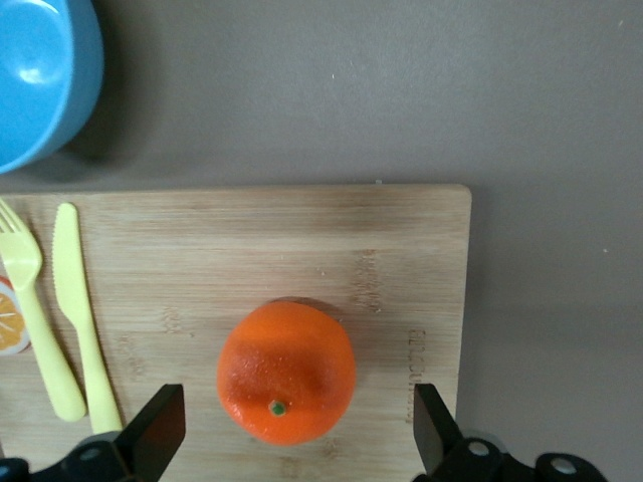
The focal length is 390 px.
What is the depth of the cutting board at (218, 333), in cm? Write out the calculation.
Real size ≈ 25.6 cm
Opposite edges: (58, 333), (460, 333)
Size in pixels = 460 − 58 = 402 px
Depth = focal length × real size / size in pixels = 390 × 25.6 / 402 = 24.8 cm
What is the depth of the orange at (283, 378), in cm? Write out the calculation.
Real size ≈ 7.1 cm
Opposite edges: (255, 436), (318, 310)
Size in pixels = √((318 − 255)² + (436 − 310)²) = 141 px
Depth = focal length × real size / size in pixels = 390 × 7.1 / 141 = 19.6 cm
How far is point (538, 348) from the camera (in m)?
0.240
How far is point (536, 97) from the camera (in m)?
0.204
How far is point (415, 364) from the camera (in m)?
0.236
